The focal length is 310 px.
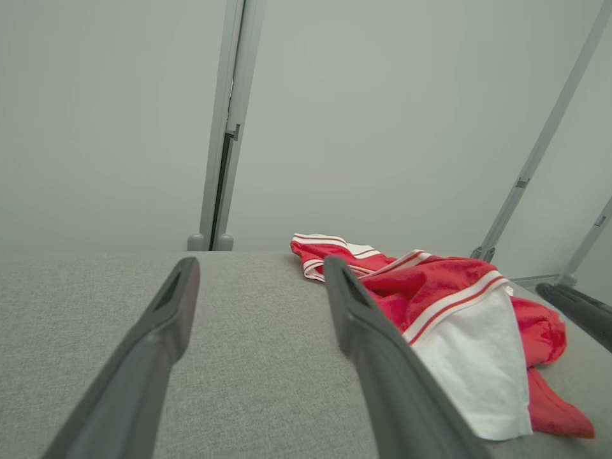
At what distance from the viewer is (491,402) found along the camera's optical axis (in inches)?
9.89

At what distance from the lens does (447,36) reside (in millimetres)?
793

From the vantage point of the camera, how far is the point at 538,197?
3.998 ft

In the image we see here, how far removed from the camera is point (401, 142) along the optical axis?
2.841ft

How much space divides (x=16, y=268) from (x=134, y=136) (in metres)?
0.368

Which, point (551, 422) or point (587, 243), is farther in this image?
point (587, 243)

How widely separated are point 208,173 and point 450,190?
0.742m

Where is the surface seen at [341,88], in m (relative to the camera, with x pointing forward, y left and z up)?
(0.733, -0.080, 0.319)

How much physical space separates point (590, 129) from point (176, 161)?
1.385m

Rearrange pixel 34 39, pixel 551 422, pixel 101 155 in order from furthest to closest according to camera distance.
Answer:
pixel 101 155, pixel 34 39, pixel 551 422

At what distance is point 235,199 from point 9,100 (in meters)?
0.450

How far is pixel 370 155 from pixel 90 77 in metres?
0.642

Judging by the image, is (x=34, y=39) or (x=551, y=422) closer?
(x=551, y=422)

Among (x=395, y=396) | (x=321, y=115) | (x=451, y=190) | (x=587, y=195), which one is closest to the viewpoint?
(x=395, y=396)

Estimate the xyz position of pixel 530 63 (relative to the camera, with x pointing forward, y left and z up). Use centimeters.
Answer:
(94.3, -63.3, 46.9)

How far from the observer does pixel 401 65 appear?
773mm

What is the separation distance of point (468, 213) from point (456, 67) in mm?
475

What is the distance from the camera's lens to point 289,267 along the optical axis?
17.05 inches

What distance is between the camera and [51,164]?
1.724ft

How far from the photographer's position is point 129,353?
64 millimetres

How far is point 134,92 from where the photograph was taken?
0.547m

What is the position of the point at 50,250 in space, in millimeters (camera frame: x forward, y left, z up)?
(575, 521, -41)

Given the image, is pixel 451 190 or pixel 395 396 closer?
pixel 395 396
